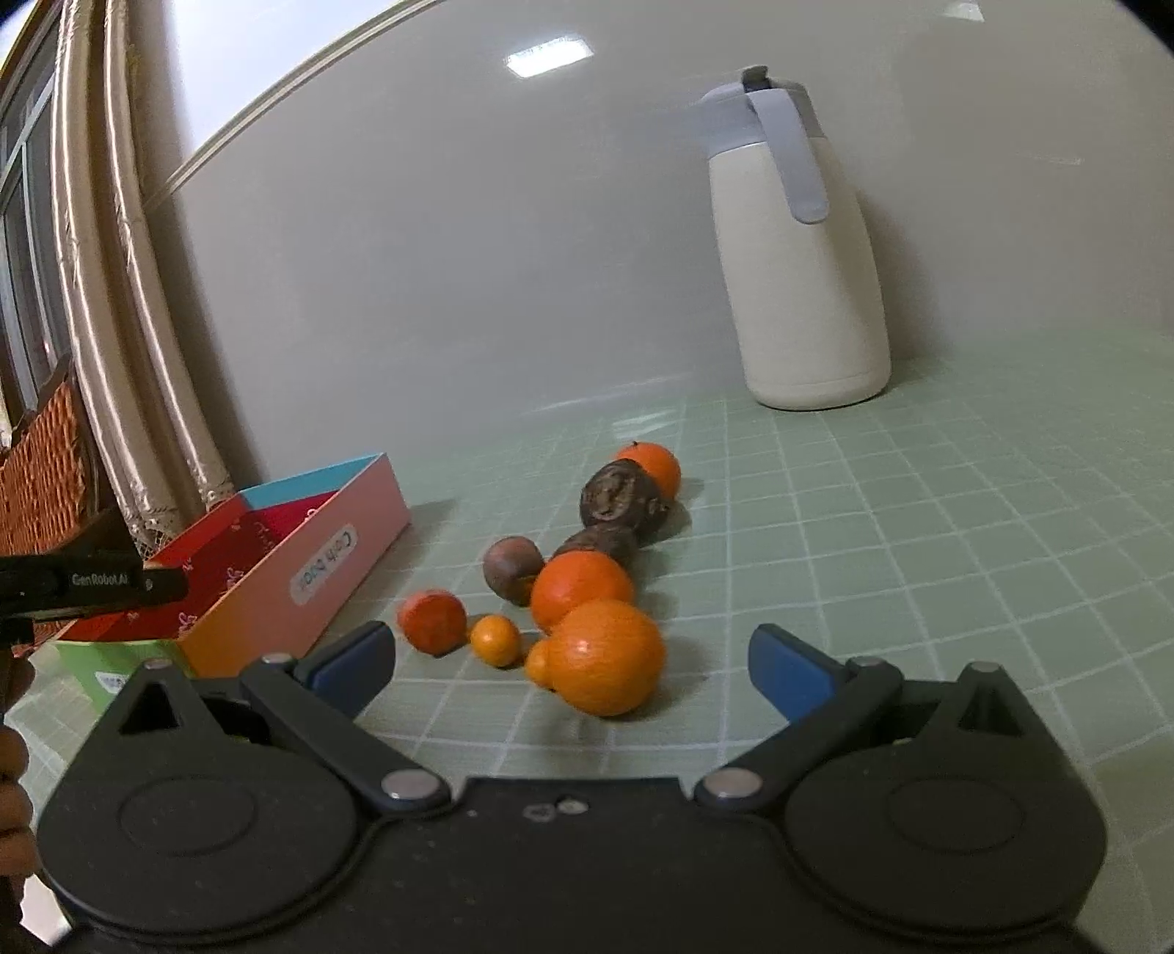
Operator: Does the large orange fit in 2.3 inches of space side to side?
Robot: yes
Operator: Of the large orange and the pale green gridded worktop, which lies nearer to the camera?
Robot: large orange
Operator: checking depth order, the cream jug or the dark brown round fruit nearer the camera?
Robot: dark brown round fruit
